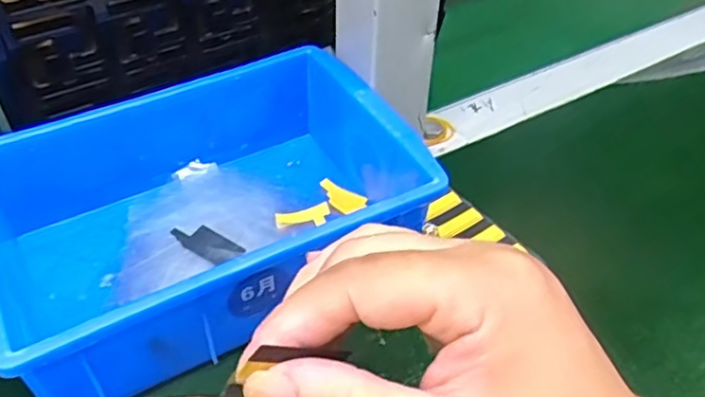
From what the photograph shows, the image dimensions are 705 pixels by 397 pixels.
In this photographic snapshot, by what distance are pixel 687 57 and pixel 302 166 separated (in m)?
0.32

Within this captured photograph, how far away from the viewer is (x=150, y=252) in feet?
1.03

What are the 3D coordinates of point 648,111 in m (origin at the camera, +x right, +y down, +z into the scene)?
(0.199, -0.058, 0.422)

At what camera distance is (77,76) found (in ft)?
1.11

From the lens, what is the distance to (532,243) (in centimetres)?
33.4

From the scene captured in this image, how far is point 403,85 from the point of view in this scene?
33.8 centimetres

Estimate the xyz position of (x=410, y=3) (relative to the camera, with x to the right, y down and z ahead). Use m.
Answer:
(0.029, -0.099, 0.316)

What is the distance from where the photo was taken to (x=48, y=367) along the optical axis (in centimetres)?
22.3

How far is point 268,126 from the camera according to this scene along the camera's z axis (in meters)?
0.38

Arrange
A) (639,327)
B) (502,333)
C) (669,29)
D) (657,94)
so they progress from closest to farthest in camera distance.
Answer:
(502,333) → (639,327) → (657,94) → (669,29)

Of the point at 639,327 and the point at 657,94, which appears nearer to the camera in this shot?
the point at 639,327

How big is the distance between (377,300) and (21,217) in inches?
9.47

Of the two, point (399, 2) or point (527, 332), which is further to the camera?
point (399, 2)

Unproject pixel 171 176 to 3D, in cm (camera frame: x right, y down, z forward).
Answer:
(-10.3, -1.2, 35.2)

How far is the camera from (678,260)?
324 mm

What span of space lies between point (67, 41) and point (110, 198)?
8.5 centimetres

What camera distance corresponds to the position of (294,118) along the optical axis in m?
0.38

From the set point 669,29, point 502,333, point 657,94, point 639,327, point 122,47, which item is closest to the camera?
point 502,333

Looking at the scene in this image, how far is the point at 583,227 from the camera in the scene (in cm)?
34.0

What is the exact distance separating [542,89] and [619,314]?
20.1 centimetres

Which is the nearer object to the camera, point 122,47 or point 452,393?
point 452,393

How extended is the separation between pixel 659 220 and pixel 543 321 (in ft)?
0.75

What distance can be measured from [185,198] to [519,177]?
194 mm
